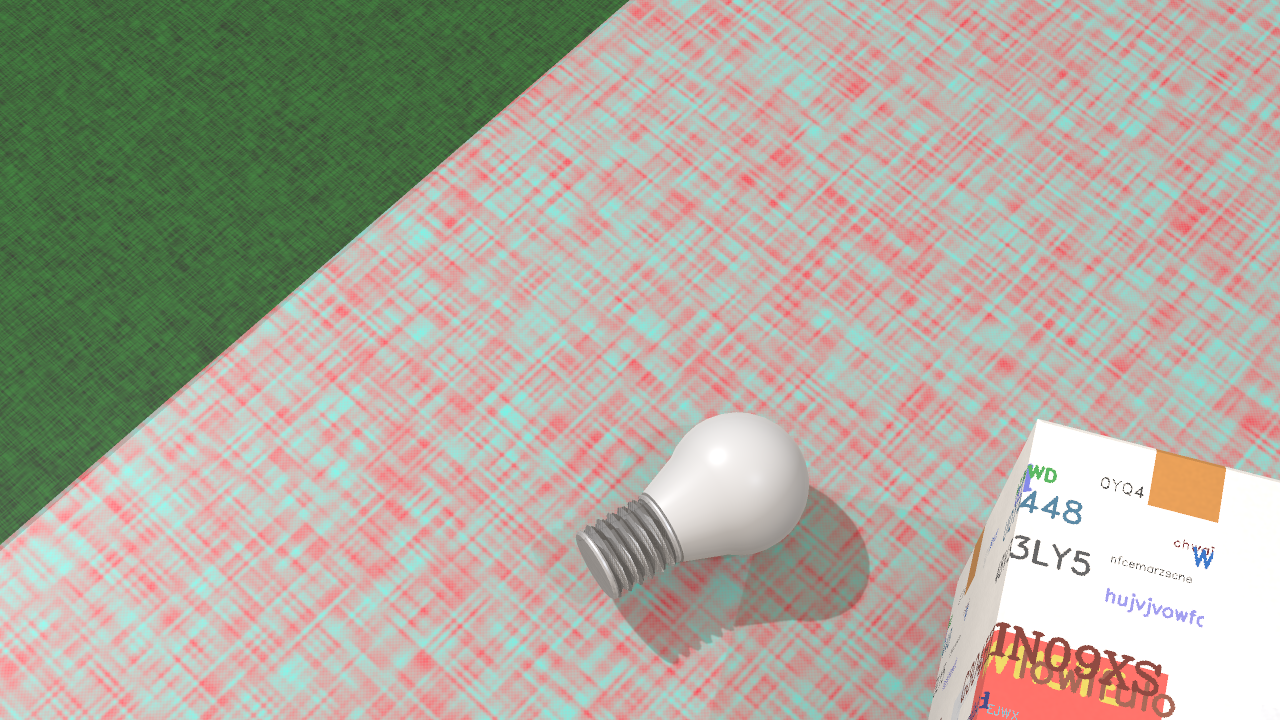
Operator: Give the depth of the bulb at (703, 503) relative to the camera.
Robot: 321 mm
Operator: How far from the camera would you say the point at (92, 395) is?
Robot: 1246 mm
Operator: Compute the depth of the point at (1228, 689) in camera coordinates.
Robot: 256 mm
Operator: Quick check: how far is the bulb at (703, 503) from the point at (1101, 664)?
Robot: 84 mm
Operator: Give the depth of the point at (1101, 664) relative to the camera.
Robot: 257 mm
